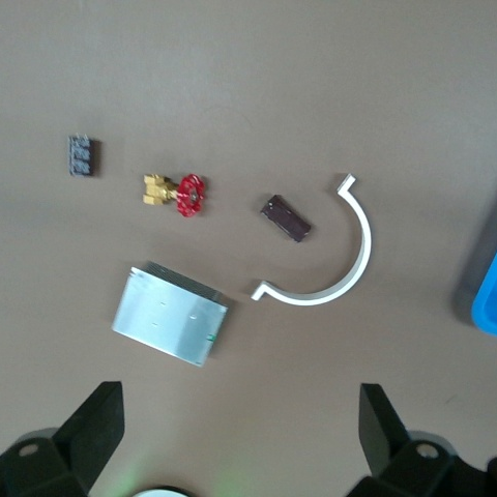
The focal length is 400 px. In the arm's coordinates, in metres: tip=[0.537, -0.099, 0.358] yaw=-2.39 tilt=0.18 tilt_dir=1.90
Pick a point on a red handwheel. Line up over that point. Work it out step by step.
Red handwheel: at (191, 196)
Spot straight below the gripper: (278, 230)
Gap right in the picture ≈ -0.102 m
Gap up in the picture ≈ 0.050 m
Picture right, in the arm's axes = (cos(yaw), sin(yaw)) = (cos(-2.39), sin(-2.39)) = (-0.731, -0.683)
Picture up, in the arm's axes = (-sin(yaw), cos(yaw)) = (0.683, -0.731)
Move = gap right × picture right + gap up × picture up = -0.102 × (-0.731, -0.683) + 0.050 × (0.683, -0.731) = (0.109, 0.033) m
Goal = tip + move = (0.537, -0.099) + (0.109, 0.033) = (0.646, -0.066) m
Distance to move = √(0.109² + 0.033²) = 0.114 m
Already lined up (within 0.02 m)? 0.114 ≥ 0.02, so no
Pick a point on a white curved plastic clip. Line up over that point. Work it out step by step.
White curved plastic clip: at (296, 299)
Spot straight below the gripper: (278, 230)
Gap right in the picture ≈ 0.023 m
Gap up in the picture ≈ -0.087 m
Picture right, in the arm's axes = (cos(yaw), sin(yaw)) = (cos(-2.39), sin(-2.39)) = (-0.731, -0.683)
Picture up, in the arm's axes = (-sin(yaw), cos(yaw)) = (0.683, -0.731)
Move = gap right × picture right + gap up × picture up = 0.023 × (-0.731, -0.683) + (-0.087) × (0.683, -0.731) = (-0.076, 0.048) m
Goal = tip + move = (0.537, -0.099) + (-0.076, 0.048) = (0.461, -0.051) m
Distance to move = √((-0.076)² + 0.048²) = 0.090 m
Already lined up (within 0.02 m)? 0.090 ≥ 0.02, so no
